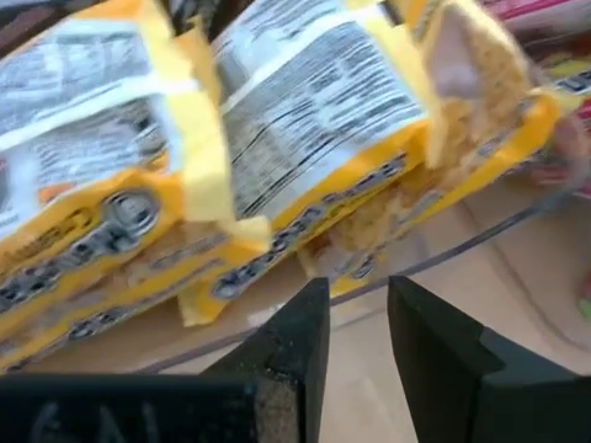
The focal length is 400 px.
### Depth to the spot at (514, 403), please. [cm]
About 4.7 cm.

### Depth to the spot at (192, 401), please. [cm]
About 3.5 cm.

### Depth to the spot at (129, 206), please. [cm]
About 12.4 cm.

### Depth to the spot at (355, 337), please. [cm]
About 19.4 cm.

